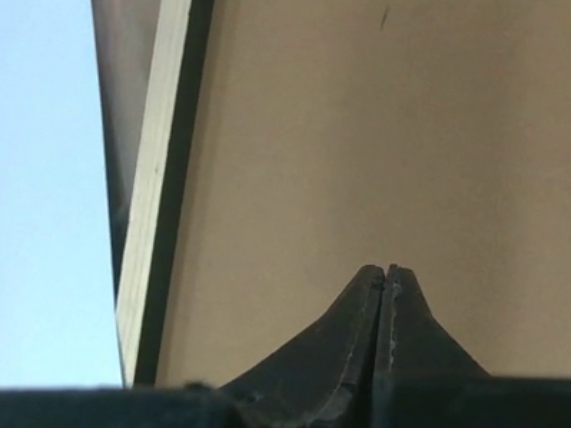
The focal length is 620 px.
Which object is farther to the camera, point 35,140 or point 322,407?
point 35,140

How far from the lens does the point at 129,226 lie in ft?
1.02

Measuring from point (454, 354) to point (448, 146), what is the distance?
0.661 feet

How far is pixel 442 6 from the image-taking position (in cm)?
27.1

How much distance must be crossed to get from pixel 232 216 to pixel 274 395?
0.802 ft

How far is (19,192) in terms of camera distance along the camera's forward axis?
363mm

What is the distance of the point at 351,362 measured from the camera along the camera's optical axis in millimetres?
88

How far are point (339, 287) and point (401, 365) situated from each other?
21.7 centimetres

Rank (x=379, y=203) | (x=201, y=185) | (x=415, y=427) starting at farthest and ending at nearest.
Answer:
1. (x=201, y=185)
2. (x=379, y=203)
3. (x=415, y=427)

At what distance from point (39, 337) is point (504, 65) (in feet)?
0.94

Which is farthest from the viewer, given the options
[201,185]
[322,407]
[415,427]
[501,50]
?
[201,185]

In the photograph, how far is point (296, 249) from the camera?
1.005 ft

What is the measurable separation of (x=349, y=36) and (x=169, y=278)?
151mm

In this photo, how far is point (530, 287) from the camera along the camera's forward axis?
268 mm

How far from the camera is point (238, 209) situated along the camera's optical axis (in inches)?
12.42

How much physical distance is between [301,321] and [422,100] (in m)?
0.12

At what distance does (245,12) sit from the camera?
1.002ft

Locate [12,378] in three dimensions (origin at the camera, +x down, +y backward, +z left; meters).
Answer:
(0.091, -0.375, 0.148)

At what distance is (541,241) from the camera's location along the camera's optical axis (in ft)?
0.87

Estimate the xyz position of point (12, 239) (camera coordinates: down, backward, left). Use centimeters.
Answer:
(1.4, -36.8, 14.6)

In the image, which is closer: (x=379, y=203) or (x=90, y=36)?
(x=379, y=203)

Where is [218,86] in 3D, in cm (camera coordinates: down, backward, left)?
(-6.3, -31.3, 3.1)
